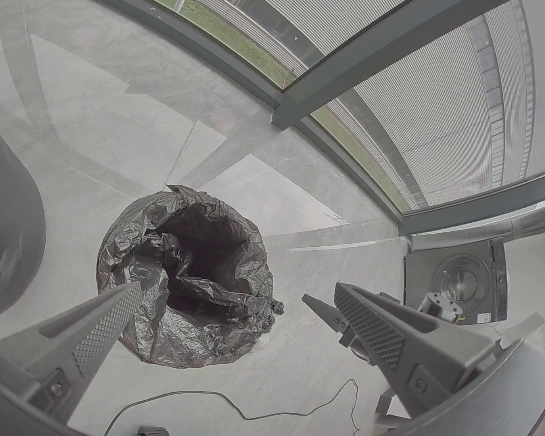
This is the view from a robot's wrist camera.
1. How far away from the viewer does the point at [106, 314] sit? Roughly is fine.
0.06 m
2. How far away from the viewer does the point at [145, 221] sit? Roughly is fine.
0.21 m
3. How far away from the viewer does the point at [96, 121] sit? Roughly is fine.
0.34 m
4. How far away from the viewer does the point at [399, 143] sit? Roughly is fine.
0.93 m
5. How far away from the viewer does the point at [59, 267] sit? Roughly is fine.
0.27 m
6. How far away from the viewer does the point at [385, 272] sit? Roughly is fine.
1.33 m
